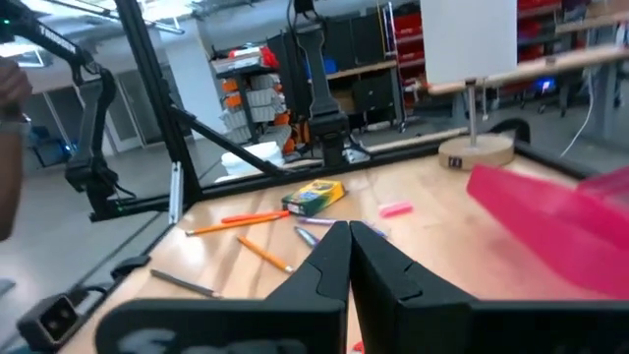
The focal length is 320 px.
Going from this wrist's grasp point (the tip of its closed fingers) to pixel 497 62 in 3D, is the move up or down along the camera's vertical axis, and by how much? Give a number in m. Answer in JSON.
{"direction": "up", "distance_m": 0.220}

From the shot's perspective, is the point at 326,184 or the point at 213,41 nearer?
the point at 326,184

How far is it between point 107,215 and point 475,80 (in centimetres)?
89.8

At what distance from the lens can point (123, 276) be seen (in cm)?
50.8

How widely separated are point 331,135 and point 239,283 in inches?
16.93

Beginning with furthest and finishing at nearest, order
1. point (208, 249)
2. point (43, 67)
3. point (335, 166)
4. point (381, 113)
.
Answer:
point (43, 67)
point (381, 113)
point (335, 166)
point (208, 249)

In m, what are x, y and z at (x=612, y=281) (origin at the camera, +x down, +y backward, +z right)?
(0.073, -0.226, 0.213)

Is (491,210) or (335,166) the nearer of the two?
(491,210)

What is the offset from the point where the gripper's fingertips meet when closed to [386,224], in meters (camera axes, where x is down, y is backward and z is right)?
(0.051, -0.379, 0.099)

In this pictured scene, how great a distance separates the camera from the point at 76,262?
250.6 centimetres

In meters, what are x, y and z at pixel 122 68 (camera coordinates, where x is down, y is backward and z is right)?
(-1.737, -4.932, -3.019)

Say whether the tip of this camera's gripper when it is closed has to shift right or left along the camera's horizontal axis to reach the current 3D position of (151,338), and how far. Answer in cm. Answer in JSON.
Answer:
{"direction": "left", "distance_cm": 2.9}

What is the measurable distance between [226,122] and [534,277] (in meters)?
2.75

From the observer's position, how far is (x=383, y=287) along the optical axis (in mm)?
66

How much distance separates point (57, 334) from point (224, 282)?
0.635ft

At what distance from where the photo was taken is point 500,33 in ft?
1.75

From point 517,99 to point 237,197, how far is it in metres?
4.32

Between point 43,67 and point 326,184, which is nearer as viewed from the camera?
point 326,184

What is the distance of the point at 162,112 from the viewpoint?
0.71 metres

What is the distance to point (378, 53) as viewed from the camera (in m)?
4.11

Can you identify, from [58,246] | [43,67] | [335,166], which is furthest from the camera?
[43,67]

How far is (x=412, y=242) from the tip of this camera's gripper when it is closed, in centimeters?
34.8

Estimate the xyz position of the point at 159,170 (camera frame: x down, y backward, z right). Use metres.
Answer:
(-0.108, -3.878, -1.905)

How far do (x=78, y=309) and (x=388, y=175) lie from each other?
56.9cm

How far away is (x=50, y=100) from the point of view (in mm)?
4724

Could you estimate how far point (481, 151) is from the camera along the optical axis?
60.3cm

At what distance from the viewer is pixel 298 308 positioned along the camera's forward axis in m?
0.04
